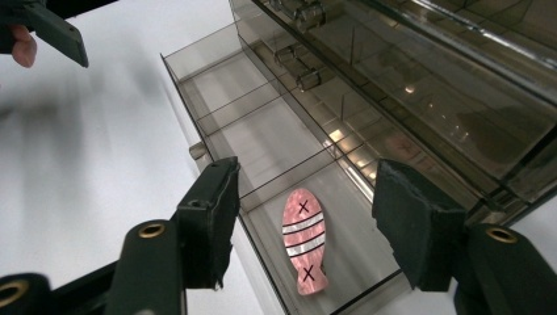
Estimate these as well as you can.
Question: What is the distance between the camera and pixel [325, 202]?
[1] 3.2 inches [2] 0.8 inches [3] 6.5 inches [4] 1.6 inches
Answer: [3] 6.5 inches

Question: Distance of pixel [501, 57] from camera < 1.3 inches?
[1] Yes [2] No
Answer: [2] No

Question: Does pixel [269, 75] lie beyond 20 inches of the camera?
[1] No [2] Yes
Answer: [1] No

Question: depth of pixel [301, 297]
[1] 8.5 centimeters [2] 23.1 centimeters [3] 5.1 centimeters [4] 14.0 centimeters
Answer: [4] 14.0 centimeters

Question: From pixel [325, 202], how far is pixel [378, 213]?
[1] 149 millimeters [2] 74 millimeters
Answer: [2] 74 millimeters

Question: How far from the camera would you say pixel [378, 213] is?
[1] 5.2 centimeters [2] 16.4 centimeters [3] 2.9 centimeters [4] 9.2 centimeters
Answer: [4] 9.2 centimeters

